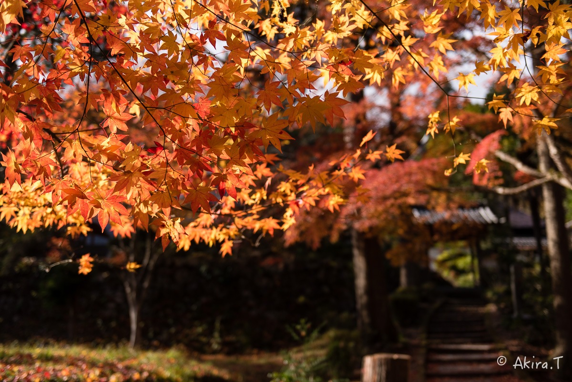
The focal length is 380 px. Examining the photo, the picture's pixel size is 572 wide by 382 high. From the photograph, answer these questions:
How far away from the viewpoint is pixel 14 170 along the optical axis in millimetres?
1569

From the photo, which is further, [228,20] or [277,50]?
[277,50]

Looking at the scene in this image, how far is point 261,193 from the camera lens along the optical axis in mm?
2674

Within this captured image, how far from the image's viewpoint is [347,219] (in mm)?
6332

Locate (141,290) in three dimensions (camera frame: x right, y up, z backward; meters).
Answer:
(-3.66, -2.52, -9.69)

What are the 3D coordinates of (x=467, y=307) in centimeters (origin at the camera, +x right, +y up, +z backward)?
(561, -359, -1181)

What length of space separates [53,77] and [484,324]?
398 inches

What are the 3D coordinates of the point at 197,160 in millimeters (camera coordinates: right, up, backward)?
(-345, 117, -1493)

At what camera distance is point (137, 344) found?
25.5 feet

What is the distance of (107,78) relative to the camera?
5.50 ft

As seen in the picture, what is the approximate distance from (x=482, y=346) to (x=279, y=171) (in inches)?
269

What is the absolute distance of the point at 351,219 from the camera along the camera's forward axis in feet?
20.5

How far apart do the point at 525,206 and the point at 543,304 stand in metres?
9.26

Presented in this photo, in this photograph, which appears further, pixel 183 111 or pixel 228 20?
pixel 228 20

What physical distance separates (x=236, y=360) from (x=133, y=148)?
815 centimetres

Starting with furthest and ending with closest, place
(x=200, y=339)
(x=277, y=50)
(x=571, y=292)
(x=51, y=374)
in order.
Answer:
(x=200, y=339), (x=571, y=292), (x=51, y=374), (x=277, y=50)

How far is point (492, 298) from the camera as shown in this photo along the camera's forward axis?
11.3 meters

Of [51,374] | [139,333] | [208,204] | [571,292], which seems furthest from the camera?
[139,333]

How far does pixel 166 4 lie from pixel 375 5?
4.96 meters

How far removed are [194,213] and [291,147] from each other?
8.72 m

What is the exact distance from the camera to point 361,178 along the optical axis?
8.38ft

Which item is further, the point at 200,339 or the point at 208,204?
the point at 200,339

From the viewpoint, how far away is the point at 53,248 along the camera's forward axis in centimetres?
985
